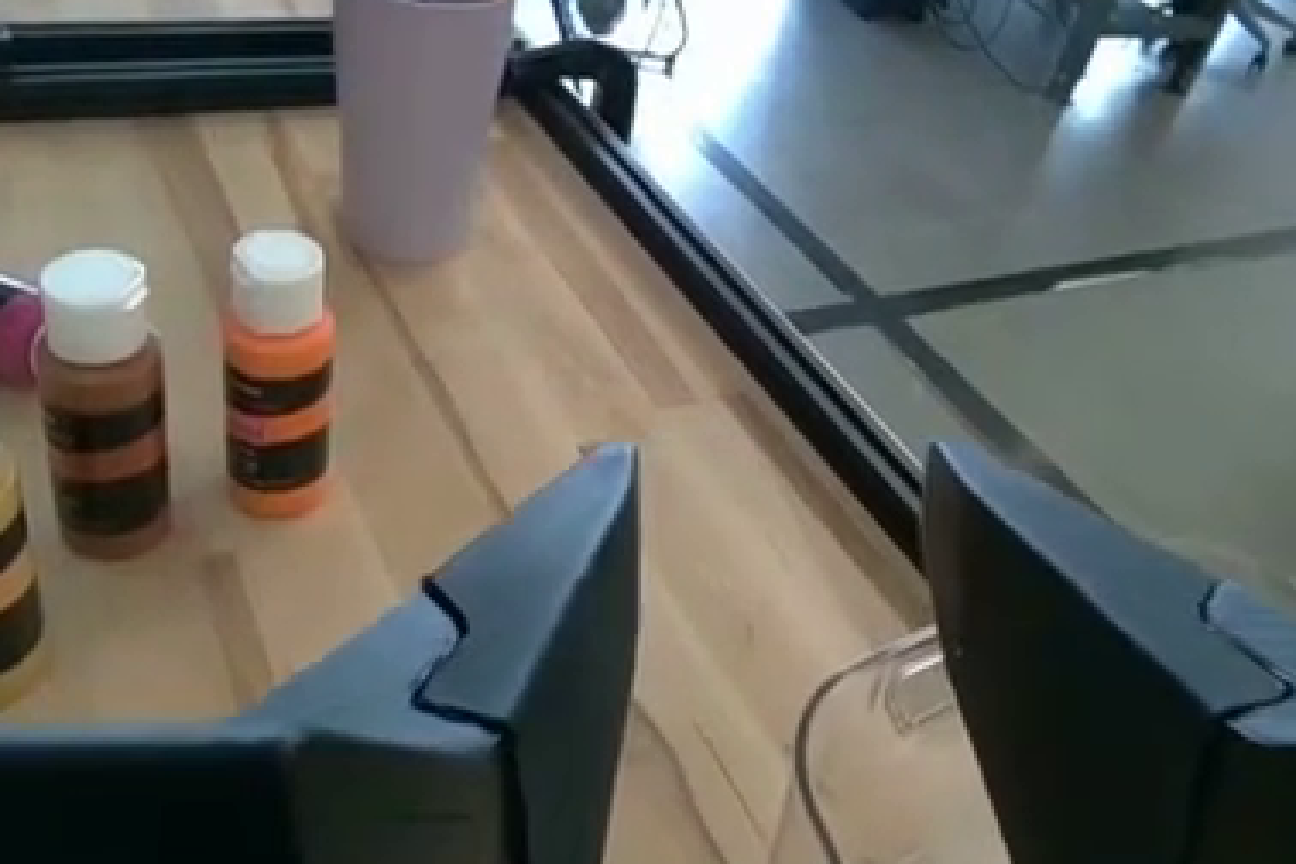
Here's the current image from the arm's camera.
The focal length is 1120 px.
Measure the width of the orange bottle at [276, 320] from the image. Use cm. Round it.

About 3 cm, judging by the image.

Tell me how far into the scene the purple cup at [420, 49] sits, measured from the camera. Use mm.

I'd say 454 mm.

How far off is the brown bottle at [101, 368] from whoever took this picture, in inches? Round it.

It's roughly 12 in from the lens.

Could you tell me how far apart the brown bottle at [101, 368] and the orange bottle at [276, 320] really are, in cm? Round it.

About 5 cm apart.

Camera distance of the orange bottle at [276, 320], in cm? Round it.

Around 34 cm.

